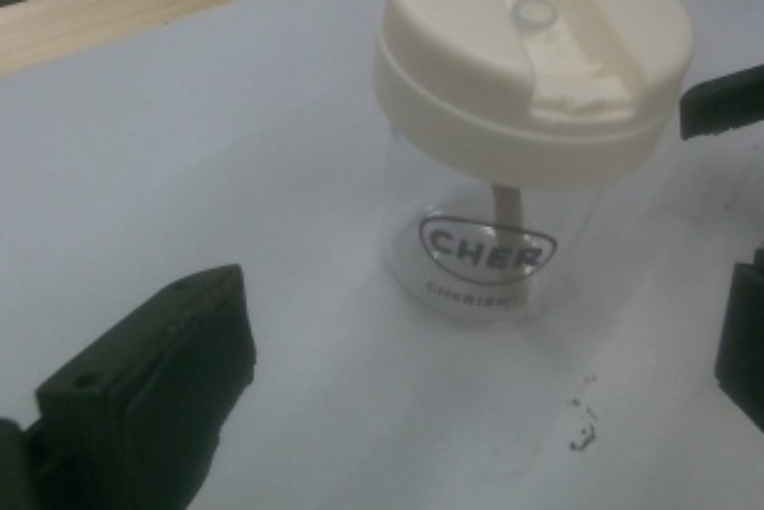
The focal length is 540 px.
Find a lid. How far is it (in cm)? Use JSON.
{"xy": [506, 72], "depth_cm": 11.2}
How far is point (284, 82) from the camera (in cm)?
28.2
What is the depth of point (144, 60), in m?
0.28
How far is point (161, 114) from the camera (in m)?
0.26
